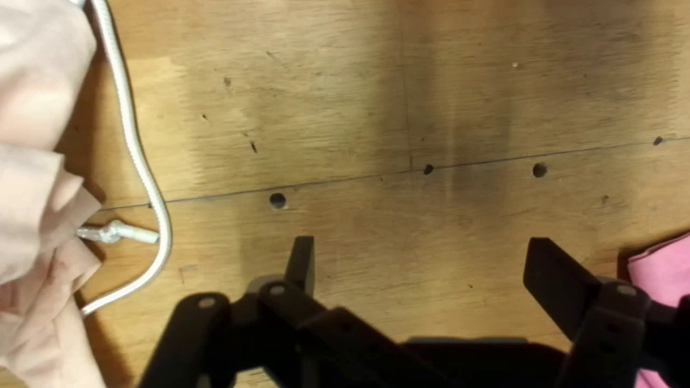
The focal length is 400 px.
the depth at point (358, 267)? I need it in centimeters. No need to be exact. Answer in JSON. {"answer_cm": 24}
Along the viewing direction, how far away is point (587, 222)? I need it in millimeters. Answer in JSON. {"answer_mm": 252}
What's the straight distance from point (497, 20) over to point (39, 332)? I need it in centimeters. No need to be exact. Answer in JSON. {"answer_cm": 30}
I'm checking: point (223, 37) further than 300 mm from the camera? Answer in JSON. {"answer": false}
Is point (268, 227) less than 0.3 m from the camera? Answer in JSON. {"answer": true}
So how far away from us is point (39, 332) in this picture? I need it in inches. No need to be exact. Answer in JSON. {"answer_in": 8}
